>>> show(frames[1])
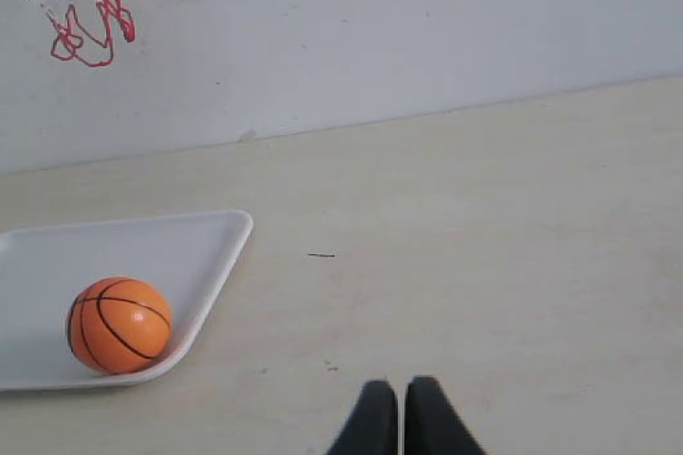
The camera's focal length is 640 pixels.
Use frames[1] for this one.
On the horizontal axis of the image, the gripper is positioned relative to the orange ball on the right.
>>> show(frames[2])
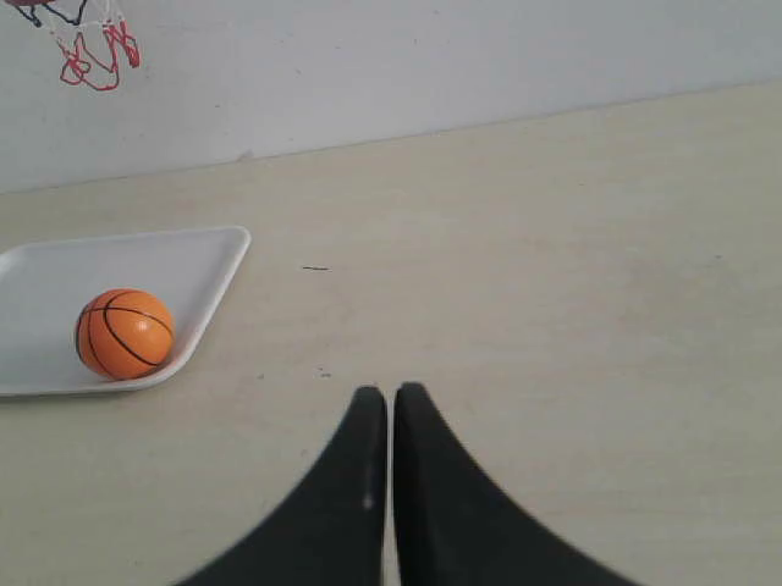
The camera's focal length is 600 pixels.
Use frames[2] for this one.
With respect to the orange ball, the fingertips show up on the right side of the frame.
